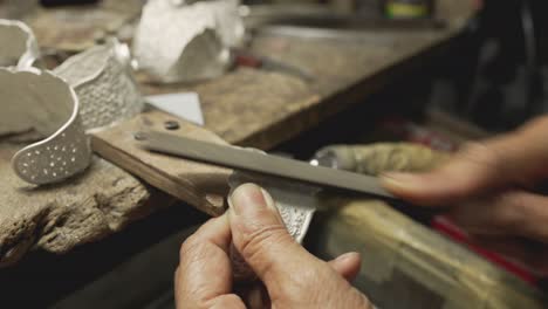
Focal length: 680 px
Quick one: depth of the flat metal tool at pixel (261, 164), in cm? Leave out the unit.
42.8
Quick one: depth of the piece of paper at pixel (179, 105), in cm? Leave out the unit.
57.5
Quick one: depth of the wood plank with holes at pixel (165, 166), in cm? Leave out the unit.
44.9
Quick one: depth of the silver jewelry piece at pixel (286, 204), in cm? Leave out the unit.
45.9
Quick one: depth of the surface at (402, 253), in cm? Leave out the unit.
52.1
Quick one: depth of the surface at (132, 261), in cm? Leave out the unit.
55.3
